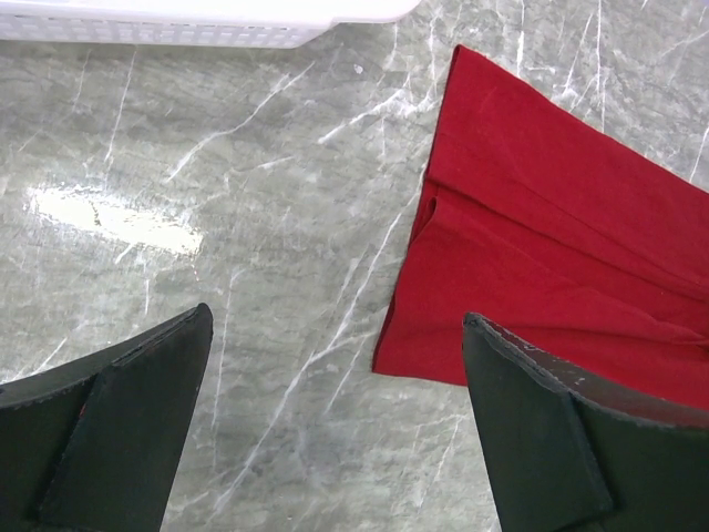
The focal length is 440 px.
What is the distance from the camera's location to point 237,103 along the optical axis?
280mm

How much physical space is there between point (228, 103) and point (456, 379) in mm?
254

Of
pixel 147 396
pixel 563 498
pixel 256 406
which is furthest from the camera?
pixel 256 406

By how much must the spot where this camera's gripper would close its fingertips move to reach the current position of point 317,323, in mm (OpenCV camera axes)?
(-18, 19, 145)

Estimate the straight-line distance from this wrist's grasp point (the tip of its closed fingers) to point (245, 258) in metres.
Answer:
0.14

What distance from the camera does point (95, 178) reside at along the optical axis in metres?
0.25

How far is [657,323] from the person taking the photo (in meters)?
0.40

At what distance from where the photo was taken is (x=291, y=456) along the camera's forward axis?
28.2 centimetres

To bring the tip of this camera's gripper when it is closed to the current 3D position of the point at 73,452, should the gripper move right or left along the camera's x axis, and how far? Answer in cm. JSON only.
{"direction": "left", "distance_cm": 4.4}

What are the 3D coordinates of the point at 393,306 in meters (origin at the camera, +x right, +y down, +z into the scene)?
(0.030, 0.027, 0.314)

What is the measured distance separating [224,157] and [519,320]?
25.5cm

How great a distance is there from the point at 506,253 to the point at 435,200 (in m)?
0.08

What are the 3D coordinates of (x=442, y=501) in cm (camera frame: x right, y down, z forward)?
(6.8, 17.5, 32.4)

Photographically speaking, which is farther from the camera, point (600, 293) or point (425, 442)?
point (600, 293)

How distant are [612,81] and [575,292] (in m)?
0.22

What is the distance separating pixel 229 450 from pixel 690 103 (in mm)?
576

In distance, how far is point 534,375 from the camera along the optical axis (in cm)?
9.0

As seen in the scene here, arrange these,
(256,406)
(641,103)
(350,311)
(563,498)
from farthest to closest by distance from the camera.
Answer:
(641,103) → (350,311) → (256,406) → (563,498)

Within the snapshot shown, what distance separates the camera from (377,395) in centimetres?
30.8

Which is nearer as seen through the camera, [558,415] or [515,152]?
[558,415]

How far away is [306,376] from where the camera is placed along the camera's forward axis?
289 mm

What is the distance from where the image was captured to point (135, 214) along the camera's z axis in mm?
254

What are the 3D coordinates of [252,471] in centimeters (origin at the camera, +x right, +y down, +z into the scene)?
(-6.4, 12.8, 27.2)

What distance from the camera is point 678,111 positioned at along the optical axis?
46.5 cm

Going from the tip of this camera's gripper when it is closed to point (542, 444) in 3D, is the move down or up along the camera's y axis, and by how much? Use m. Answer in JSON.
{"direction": "down", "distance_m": 0.018}

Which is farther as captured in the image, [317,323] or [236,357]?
[317,323]

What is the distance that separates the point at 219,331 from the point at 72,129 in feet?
0.47
